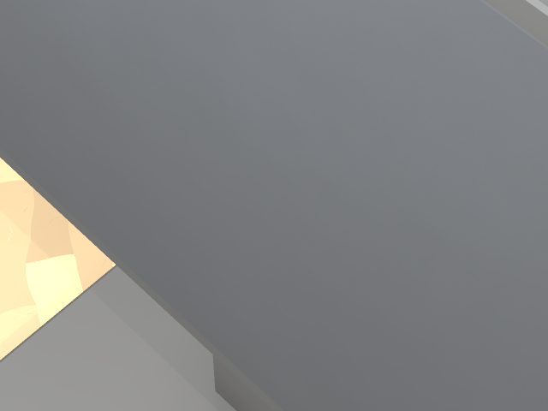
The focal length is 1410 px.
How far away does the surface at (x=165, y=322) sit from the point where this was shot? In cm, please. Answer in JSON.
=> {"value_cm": 66.3}
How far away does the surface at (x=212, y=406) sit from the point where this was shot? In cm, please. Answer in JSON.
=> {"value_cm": 64.0}
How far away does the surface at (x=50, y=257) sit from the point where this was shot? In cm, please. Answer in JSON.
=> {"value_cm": 69.2}
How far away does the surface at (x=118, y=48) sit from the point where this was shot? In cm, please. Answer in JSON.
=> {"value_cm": 44.4}
